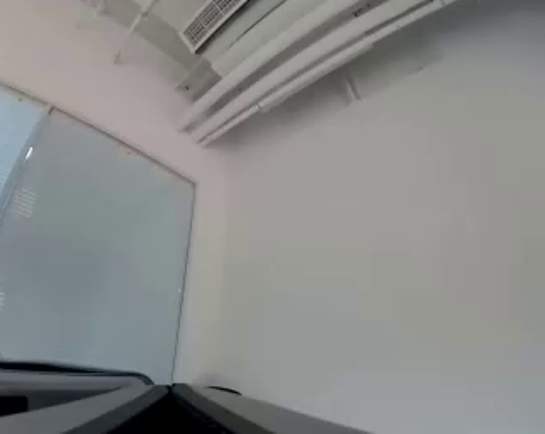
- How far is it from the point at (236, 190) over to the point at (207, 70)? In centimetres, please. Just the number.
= 95.6
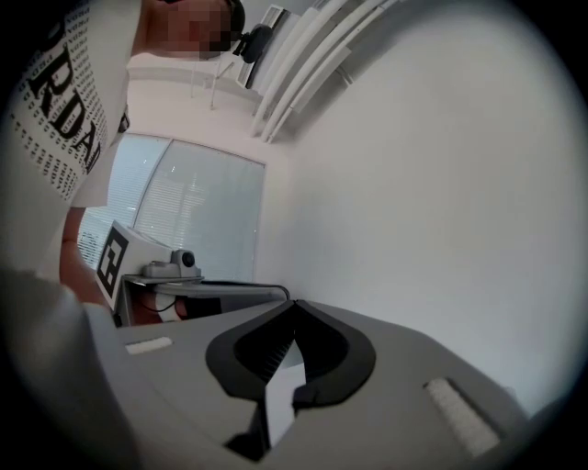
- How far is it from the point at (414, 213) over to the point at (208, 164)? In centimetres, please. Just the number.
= 150.1
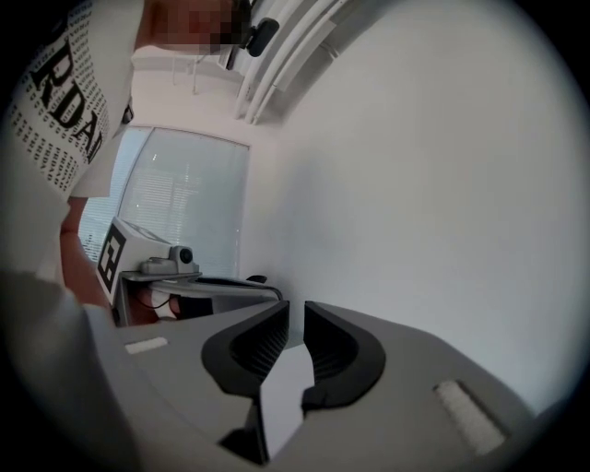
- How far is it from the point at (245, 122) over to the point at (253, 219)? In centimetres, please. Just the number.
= 113.2
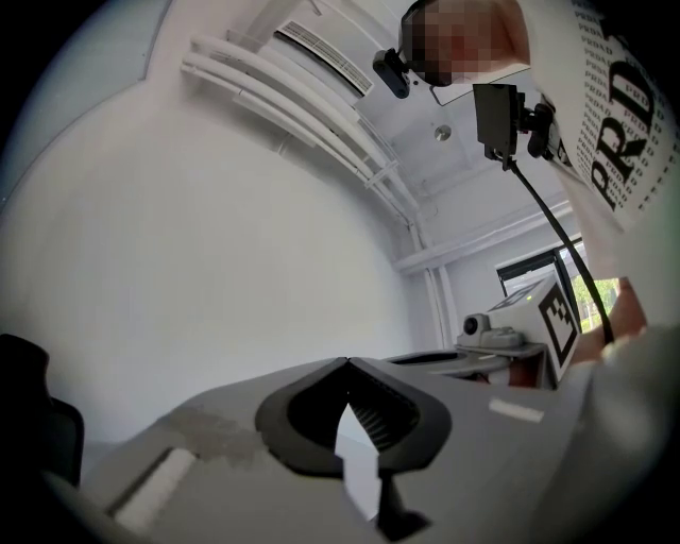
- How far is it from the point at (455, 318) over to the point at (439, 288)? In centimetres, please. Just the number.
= 37.3
